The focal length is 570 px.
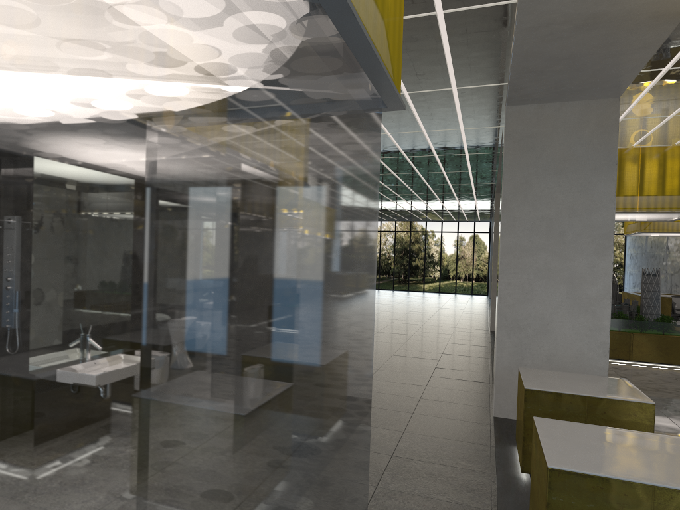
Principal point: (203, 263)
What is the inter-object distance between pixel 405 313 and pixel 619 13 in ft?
75.9

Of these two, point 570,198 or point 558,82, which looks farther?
point 570,198

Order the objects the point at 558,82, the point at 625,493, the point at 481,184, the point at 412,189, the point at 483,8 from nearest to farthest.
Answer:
the point at 625,493 → the point at 483,8 → the point at 558,82 → the point at 481,184 → the point at 412,189

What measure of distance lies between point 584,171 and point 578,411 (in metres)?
4.49

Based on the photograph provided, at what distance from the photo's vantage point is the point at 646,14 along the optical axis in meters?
6.02

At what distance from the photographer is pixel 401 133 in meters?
14.6

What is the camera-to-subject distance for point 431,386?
1198 cm

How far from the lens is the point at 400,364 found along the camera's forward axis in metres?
14.4

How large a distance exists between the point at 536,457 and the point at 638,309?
18.4 metres

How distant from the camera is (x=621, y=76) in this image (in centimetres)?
803

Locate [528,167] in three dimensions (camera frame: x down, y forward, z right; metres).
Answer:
(-1.64, 9.59, 5.52)

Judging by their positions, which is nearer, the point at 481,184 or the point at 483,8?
the point at 483,8

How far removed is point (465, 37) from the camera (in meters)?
8.17

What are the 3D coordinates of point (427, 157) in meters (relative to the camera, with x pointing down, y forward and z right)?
(-3.33, 17.73, 7.07)

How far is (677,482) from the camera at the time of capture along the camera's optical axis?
13.2 feet

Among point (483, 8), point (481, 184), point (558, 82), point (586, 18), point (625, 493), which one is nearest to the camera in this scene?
point (625, 493)

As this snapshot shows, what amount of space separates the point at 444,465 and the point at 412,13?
593cm

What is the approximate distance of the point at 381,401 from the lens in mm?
10612

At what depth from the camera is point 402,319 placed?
25344 millimetres

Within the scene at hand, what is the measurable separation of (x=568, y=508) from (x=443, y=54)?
696 cm

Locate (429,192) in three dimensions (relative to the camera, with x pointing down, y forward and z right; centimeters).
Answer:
(-338, 2687, 1081)

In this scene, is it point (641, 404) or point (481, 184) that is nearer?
point (641, 404)

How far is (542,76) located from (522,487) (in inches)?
222
